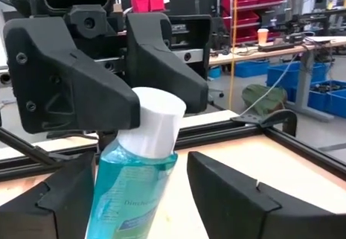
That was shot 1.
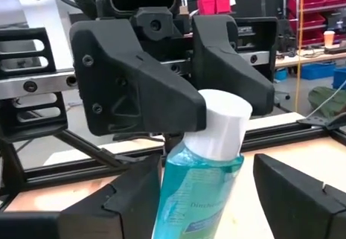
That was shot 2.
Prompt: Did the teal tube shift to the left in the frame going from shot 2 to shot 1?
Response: yes

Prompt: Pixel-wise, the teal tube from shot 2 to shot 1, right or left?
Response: left

